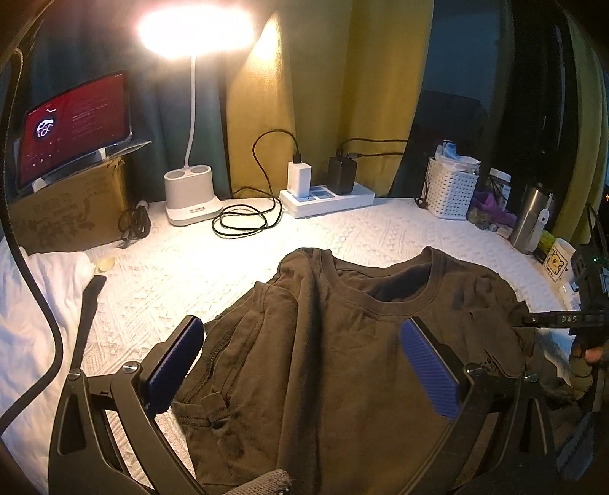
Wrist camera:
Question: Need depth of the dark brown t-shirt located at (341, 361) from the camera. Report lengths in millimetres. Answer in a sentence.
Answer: Along the camera's viewing axis, the dark brown t-shirt located at (341, 361) is 192 millimeters out.

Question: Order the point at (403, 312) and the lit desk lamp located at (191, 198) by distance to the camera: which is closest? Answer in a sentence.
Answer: Comparing the point at (403, 312) with the lit desk lamp located at (191, 198), the nearer to the camera is the point at (403, 312).

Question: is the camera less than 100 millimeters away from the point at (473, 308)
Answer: no

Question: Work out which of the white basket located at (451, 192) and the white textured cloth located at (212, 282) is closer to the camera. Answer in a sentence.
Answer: Of the white textured cloth located at (212, 282) and the white basket located at (451, 192), the one nearer the lens is the white textured cloth.

